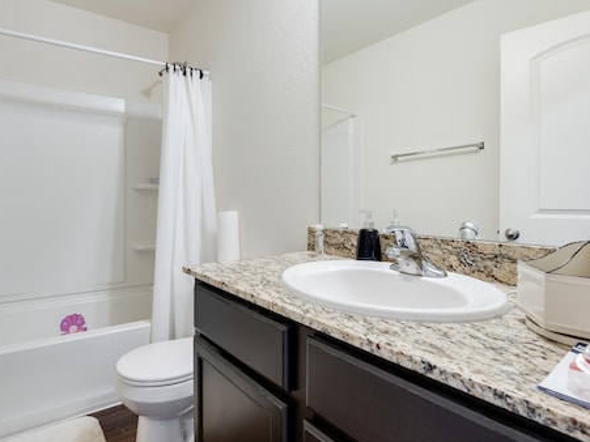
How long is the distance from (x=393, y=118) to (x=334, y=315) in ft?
2.62

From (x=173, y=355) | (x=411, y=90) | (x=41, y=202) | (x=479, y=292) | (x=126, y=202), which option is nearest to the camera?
(x=479, y=292)

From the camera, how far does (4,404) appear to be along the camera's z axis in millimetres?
1390

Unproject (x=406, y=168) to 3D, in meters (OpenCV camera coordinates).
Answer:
(0.36, -0.18, 1.18)

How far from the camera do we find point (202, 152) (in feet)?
6.34

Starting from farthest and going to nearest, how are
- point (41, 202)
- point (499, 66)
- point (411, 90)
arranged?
point (41, 202)
point (411, 90)
point (499, 66)

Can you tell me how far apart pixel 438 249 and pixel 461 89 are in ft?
1.55

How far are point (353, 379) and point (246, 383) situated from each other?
0.35m

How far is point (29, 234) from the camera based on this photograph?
2.02m

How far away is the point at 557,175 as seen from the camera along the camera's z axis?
890 mm

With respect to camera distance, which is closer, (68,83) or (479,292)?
(479,292)

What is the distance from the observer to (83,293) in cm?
223

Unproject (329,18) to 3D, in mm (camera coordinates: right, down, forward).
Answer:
(128, -814, 1374)

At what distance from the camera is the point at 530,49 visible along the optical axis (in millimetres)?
927

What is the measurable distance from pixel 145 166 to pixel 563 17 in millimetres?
2426

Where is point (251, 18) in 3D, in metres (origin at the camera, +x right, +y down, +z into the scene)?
(-0.23, -1.06, 1.73)

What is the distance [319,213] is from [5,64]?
2.28 m

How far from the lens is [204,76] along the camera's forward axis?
2.00m

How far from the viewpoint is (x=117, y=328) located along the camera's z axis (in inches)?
67.6

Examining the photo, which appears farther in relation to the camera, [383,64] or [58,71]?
[58,71]

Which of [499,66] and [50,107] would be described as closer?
[499,66]

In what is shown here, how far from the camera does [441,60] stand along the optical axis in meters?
1.09

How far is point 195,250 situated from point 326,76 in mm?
1152
